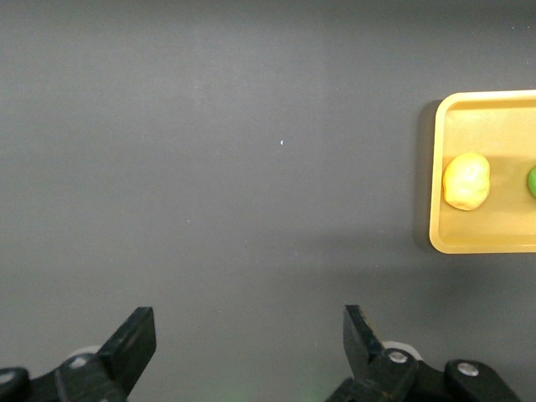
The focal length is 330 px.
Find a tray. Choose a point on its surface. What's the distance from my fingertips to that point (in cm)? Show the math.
Where the fingertips would meet: pixel (250, 327), depth ≈ 16.4 cm
Tray: pixel (487, 244), depth ≈ 55.0 cm
Ahead = object depth - fingertip depth = 55.0 - 16.4 = 38.6 cm
Right of the fingertips ≈ 38.0 cm
Down from the fingertips ≈ 0.5 cm
Straight-line distance = √(ahead² + right² + down²) = √(38.6² + 38.0² + 0.5²) = 54.2 cm
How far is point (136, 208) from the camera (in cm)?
58.9
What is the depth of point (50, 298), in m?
0.628
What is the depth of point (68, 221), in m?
0.599
